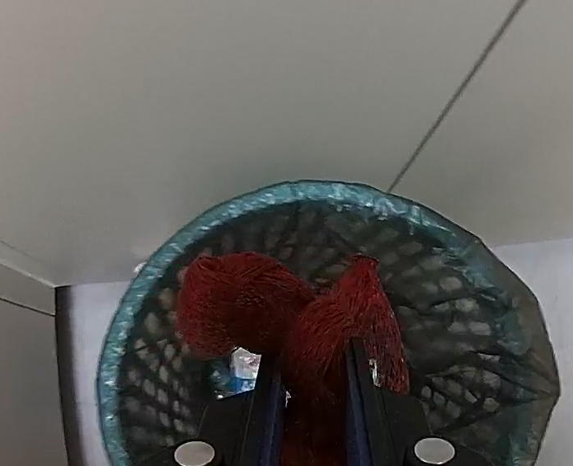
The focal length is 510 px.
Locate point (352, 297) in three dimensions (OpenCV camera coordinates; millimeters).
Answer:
(16, 15, 120)

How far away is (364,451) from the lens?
0.080m

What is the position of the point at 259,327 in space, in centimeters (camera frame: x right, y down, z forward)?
(-0.6, 2.0, 10.7)

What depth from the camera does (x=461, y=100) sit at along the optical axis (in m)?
0.288

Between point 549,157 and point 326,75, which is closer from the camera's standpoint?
point 326,75

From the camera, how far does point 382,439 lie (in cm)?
8.2

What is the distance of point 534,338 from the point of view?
0.304m

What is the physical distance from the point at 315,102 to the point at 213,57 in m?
0.075

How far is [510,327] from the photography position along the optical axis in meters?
0.311

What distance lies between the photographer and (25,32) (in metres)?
0.186

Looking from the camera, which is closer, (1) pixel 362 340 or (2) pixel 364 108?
(1) pixel 362 340

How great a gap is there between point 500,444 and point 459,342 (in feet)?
0.285

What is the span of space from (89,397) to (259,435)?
744 mm

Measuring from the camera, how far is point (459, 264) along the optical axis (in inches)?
12.85

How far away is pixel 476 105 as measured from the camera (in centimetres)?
29.8

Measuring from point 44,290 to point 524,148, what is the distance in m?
0.627
